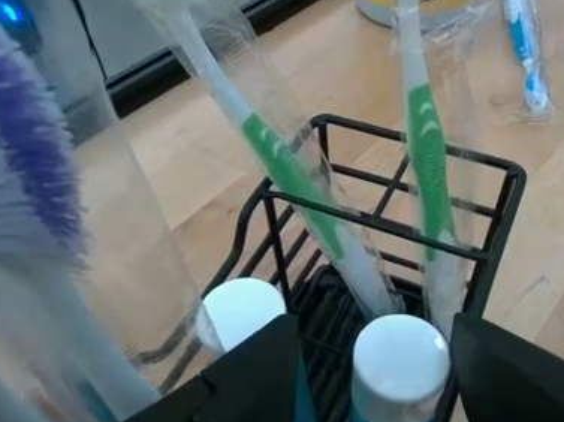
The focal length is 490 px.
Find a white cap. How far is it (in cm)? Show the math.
Location: (403, 361)
Endpoints: (355, 372), (448, 372)
Size in pixels = 448 - 355 = 93 px
Actual size ~ 2.1 cm
Depth = focal length * actual size / size in pixels = 490 * 2.1 / 93 = 11.1 cm
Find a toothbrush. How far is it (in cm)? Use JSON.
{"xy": [425, 130], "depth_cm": 14.2}
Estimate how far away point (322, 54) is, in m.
0.38
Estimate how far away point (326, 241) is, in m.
0.16
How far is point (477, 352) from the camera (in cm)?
9.1
